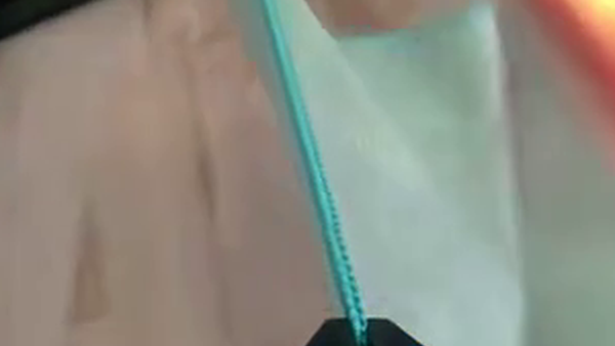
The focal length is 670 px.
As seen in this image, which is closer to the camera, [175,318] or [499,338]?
[499,338]

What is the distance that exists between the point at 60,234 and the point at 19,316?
7.0 cm

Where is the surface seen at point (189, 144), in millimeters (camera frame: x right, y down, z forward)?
(-93, -22, 528)

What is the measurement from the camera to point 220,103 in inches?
21.38

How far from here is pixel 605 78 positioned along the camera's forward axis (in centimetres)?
43.6

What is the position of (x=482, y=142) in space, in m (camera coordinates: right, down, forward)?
(0.116, -0.020, 0.444)

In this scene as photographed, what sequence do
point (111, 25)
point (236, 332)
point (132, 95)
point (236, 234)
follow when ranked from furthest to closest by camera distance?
point (111, 25) > point (132, 95) > point (236, 234) > point (236, 332)

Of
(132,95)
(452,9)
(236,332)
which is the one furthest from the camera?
(132,95)

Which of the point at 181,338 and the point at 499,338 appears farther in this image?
the point at 181,338

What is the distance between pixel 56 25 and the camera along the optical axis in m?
0.67

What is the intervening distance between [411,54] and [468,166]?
11.3cm

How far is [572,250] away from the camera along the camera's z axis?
391 mm

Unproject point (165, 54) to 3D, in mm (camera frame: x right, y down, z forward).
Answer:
(-126, -104, 597)

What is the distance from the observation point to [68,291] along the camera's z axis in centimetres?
48.1

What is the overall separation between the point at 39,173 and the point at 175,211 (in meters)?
0.15

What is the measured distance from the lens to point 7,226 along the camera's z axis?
0.54m

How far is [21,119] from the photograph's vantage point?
0.61 m

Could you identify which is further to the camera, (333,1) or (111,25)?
(111,25)

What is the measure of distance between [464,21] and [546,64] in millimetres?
72

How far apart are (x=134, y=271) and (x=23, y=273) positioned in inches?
3.86

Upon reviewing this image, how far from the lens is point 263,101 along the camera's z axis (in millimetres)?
531

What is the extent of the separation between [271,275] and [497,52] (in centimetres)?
22.8

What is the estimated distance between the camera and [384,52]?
1.685ft
